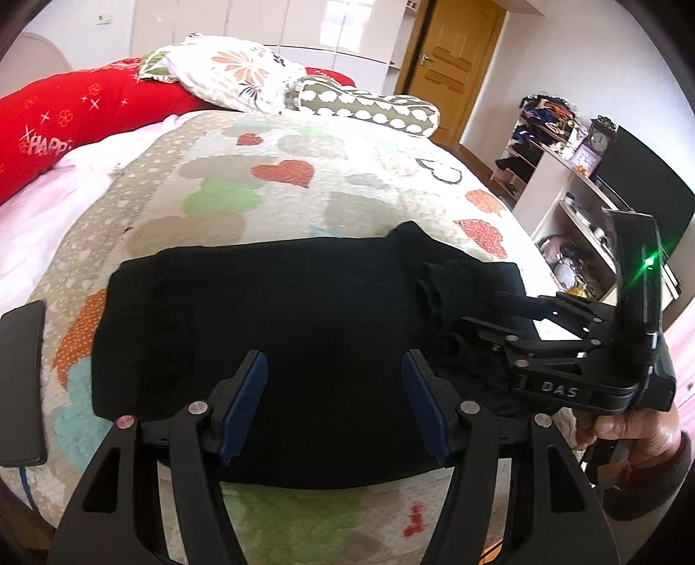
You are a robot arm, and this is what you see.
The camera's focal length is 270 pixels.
Seen from the camera, the spot at pixel column 372, row 181 lies at a depth of 377 mm.
The pants at pixel column 269, row 348 have a depth from the camera of 157 mm.
The photo places the spot at pixel column 253, row 226 at a depth of 259 mm.
The depth of the spot at pixel column 377, row 394 is 153 mm.
